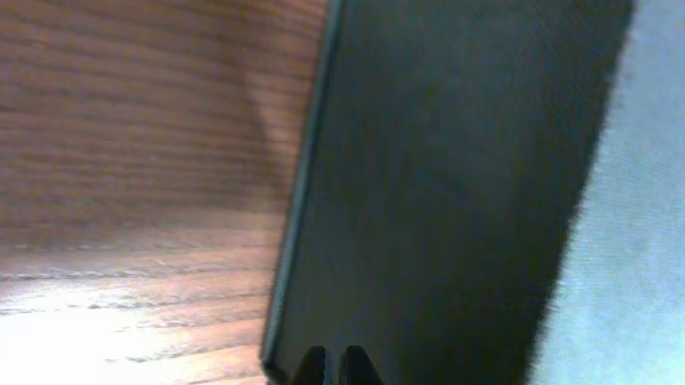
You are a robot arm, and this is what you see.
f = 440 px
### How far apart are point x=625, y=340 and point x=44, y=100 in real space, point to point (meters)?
Approx. 0.137 m

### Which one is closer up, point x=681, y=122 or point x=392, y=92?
Point x=681, y=122

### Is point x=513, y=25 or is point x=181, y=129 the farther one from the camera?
Point x=181, y=129

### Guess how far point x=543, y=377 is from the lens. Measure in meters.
Approx. 0.079 m

